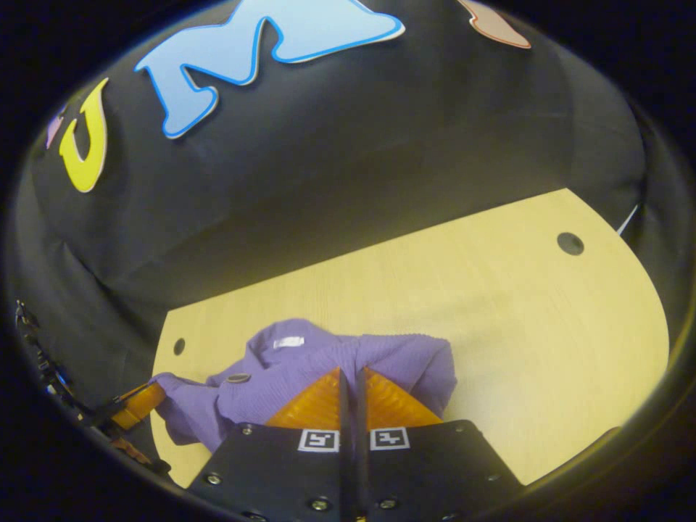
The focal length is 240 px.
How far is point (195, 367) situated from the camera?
38.7 cm

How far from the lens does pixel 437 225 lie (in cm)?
42.9

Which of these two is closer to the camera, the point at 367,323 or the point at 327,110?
the point at 327,110

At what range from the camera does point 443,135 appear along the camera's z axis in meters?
0.290

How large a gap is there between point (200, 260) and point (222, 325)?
0.580 ft

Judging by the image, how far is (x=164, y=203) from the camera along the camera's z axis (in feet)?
1.109

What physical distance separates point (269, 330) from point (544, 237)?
52.6 centimetres

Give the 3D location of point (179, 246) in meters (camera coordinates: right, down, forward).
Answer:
(-0.379, -0.041, 0.423)

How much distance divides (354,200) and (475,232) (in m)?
0.231

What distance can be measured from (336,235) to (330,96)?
280mm

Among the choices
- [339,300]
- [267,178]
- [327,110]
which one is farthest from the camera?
[339,300]

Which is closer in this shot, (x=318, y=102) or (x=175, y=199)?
(x=318, y=102)

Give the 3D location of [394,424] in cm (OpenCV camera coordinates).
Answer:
(1.9, 7.8, 7.4)

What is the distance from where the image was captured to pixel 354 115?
0.865 ft

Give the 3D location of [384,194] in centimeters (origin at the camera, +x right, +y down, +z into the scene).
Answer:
(6.1, -12.7, 37.3)

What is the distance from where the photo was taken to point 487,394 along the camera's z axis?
0.197m

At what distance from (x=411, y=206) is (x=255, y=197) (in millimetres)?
271

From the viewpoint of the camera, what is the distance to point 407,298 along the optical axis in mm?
343

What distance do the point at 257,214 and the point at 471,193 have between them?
39.5 centimetres

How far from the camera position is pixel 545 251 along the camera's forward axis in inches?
11.50

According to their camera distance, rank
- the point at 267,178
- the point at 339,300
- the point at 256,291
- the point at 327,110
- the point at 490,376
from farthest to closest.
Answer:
the point at 256,291, the point at 339,300, the point at 267,178, the point at 327,110, the point at 490,376

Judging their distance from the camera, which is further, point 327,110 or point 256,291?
point 256,291

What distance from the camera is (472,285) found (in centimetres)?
31.5
